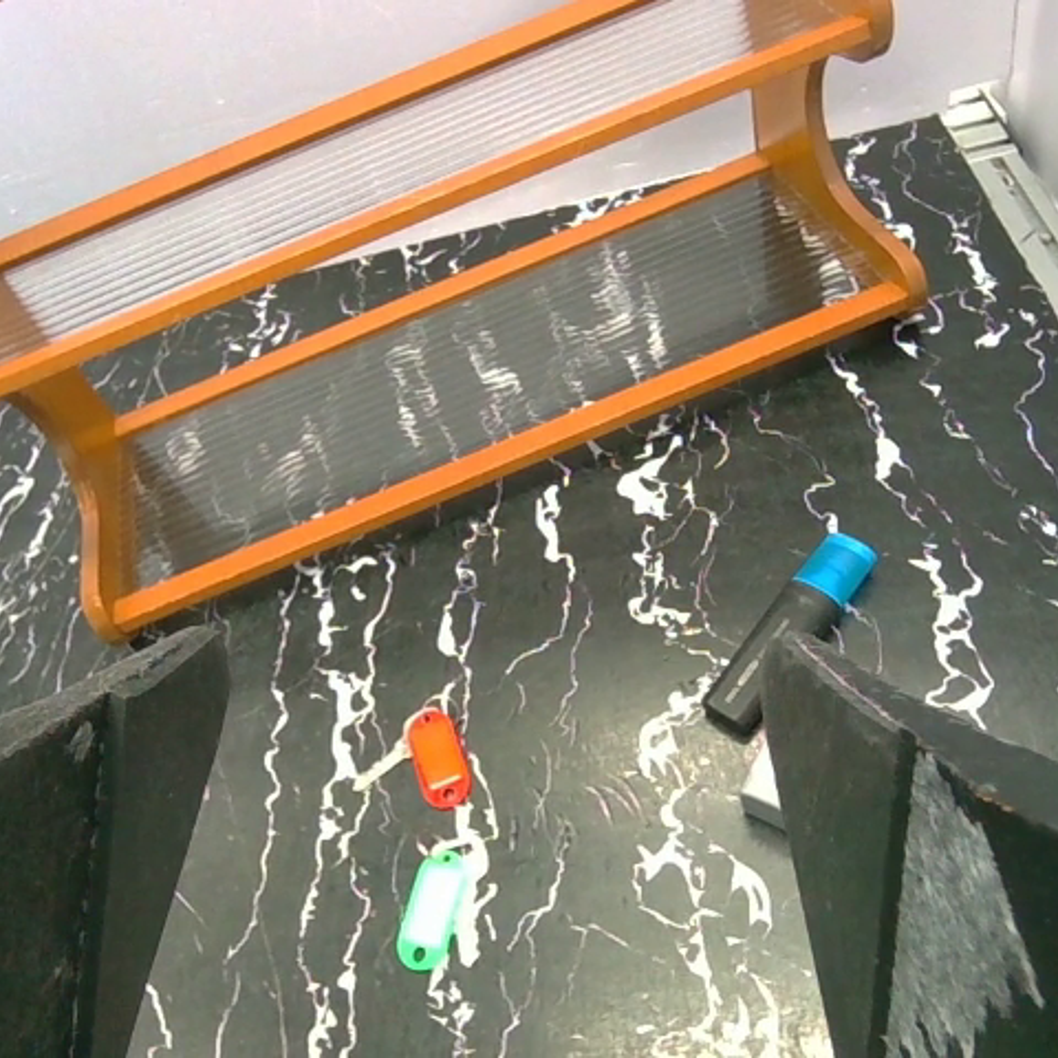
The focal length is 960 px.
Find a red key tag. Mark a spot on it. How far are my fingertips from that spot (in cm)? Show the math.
Where the fingertips would meet: pixel (489, 652), depth ≈ 14.9 cm
Red key tag: pixel (437, 750), depth ≈ 44.3 cm
Forward = object depth − fingertip depth = 44.3 − 14.9 = 29.4 cm
Right of the fingertips ≈ -3.9 cm
Down from the fingertips ≈ 8.0 cm
Distance = √(forward² + right² + down²) = √(29.4² + (-3.9)² + 8.0²) = 30.7 cm
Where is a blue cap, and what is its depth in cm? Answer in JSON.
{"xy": [838, 563], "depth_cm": 43.5}
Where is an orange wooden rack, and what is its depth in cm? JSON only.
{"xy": [605, 67], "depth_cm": 50.8}
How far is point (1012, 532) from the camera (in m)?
0.441
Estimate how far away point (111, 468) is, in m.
0.590
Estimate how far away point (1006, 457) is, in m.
0.468
